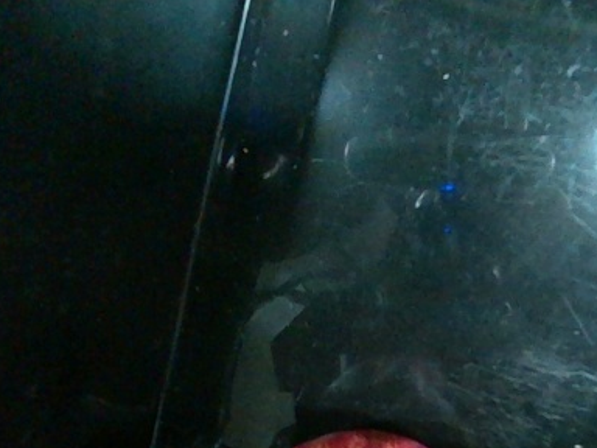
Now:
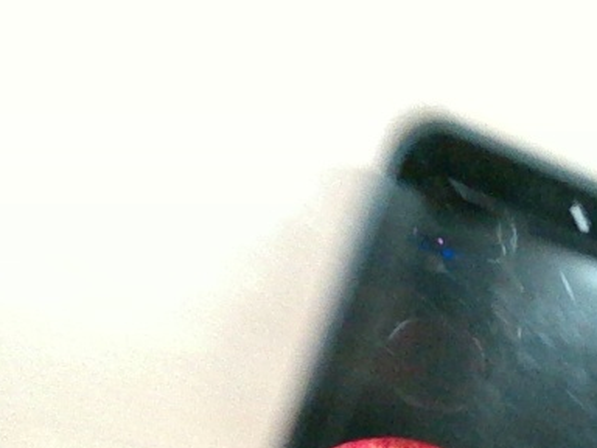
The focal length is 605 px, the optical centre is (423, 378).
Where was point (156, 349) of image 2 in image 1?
out of view
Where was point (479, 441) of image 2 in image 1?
[423, 310]
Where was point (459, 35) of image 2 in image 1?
out of view
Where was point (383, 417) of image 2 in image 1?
[258, 278]
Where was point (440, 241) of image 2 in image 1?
out of view
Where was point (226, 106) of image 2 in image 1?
out of view
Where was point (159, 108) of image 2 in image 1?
out of view
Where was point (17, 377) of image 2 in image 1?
out of view
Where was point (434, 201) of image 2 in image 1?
out of view
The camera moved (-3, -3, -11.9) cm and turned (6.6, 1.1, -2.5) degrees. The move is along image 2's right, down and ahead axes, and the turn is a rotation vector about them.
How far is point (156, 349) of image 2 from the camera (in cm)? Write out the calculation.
Match in image 1: out of view, so can't triangulate
Estimated depth ≈ 29.2 cm
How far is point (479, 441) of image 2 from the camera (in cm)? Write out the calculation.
Match in image 1: (423, 310)
Lens distortion: small
With the camera's turn undone = (423, 310) rotated by (-6.6, -1.1, 2.5) degrees = (413, 380)
Disparity in x = 413 − 479 = -66 px
Pixels from centre = 413 − 423 = -10 px
Depth = (focal length × move right − pixels from centre × move ahead) / disparity = (605 × (-3) − (-10) × (-11.9)) / (-66) = (-1815 − 119) / (-66) = -1934 / (-66) = 29.3 cm
